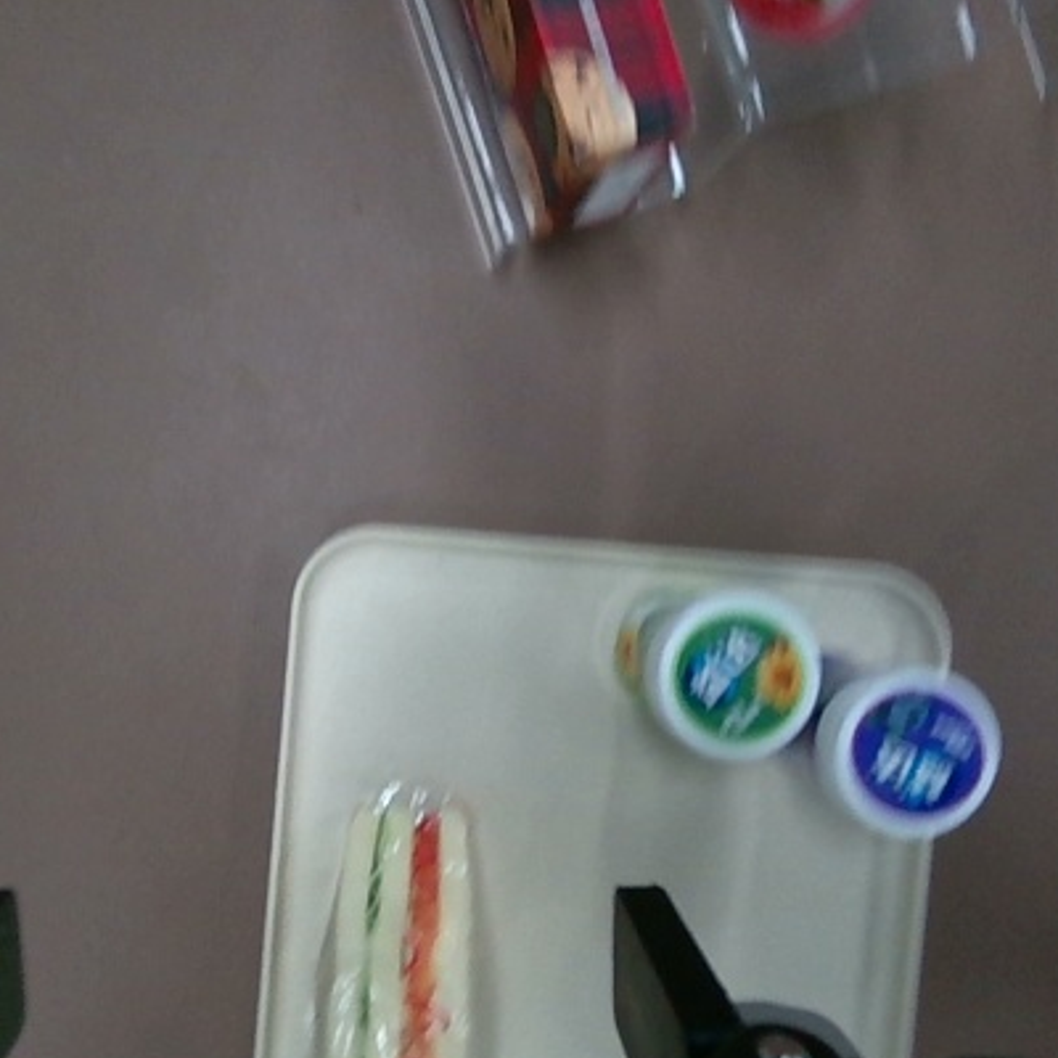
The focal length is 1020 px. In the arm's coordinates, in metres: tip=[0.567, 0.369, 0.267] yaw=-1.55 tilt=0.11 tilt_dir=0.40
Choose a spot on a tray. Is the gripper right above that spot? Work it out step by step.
Tray: at (511, 641)
Where the gripper would land: (397, 658)
Gap right in the picture ≈ 0.048 m
Gap up in the picture ≈ 0.006 m
Picture right, in the arm's axes = (cos(yaw), sin(yaw)) = (cos(-1.55), sin(-1.55)) = (0.021, -1.000)
Picture up, in the arm's axes = (-sin(yaw), cos(yaw)) = (1.000, 0.021)
Move = gap right × picture right + gap up × picture up = 0.048 × (0.021, -1.000) + 0.006 × (1.000, 0.021) = (0.007, -0.048) m
Target = tip + move = (0.567, 0.369) + (0.007, -0.048) = (0.574, 0.321) m
Length of the move = √(0.007² + (-0.048)²) = 0.049 m
Lined up (within 0.02 m)? 0.049 ≥ 0.02, so no
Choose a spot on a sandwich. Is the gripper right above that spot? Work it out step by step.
Sandwich: at (406, 985)
Where the gripper would land: (397, 658)
Gap right in the picture ≈ 0.003 m
Gap up in the picture ≈ -0.113 m
Picture right, in the arm's axes = (cos(yaw), sin(yaw)) = (cos(-1.55), sin(-1.55)) = (0.021, -1.000)
Picture up, in the arm's axes = (-sin(yaw), cos(yaw)) = (1.000, 0.021)
Move = gap right × picture right + gap up × picture up = 0.003 × (0.021, -1.000) + (-0.113) × (1.000, 0.021) = (-0.113, -0.005) m
Target = tip + move = (0.567, 0.369) + (-0.113, -0.005) = (0.454, 0.364) m
Length of the move = √((-0.113)² + (-0.005)²) = 0.113 m
Lined up (within 0.02 m)? 0.113 ≥ 0.02, so no
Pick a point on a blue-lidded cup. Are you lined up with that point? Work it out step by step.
Blue-lidded cup: at (905, 752)
Where the gripper would land: (397, 658)
Gap right in the picture ≈ 0.173 m
Gap up in the picture ≈ -0.025 m
Picture right, in the arm's axes = (cos(yaw), sin(yaw)) = (cos(-1.55), sin(-1.55)) = (0.021, -1.000)
Picture up, in the arm's axes = (-sin(yaw), cos(yaw)) = (1.000, 0.021)
Move = gap right × picture right + gap up × picture up = 0.173 × (0.021, -1.000) + (-0.025) × (1.000, 0.021) = (-0.021, -0.174) m
Target = tip + move = (0.567, 0.369) + (-0.021, -0.174) = (0.546, 0.195) m
Length of the move = √((-0.021)² + (-0.174)²) = 0.175 m
Lined up (within 0.02 m)? 0.175 ≥ 0.02, so no
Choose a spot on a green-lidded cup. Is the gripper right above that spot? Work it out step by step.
Green-lidded cup: at (739, 678)
Where the gripper would land: (397, 658)
Gap right in the picture ≈ 0.117 m
Gap up in the picture ≈ 0.002 m
Picture right, in the arm's axes = (cos(yaw), sin(yaw)) = (cos(-1.55), sin(-1.55)) = (0.021, -1.000)
Picture up, in the arm's axes = (-sin(yaw), cos(yaw)) = (1.000, 0.021)
Move = gap right × picture right + gap up × picture up = 0.117 × (0.021, -1.000) + 0.002 × (1.000, 0.021) = (0.004, -0.117) m
Target = tip + move = (0.567, 0.369) + (0.004, -0.117) = (0.571, 0.252) m
Length of the move = √(0.004² + (-0.117)²) = 0.117 m
Lined up (within 0.02 m)? 0.117 ≥ 0.02, so no
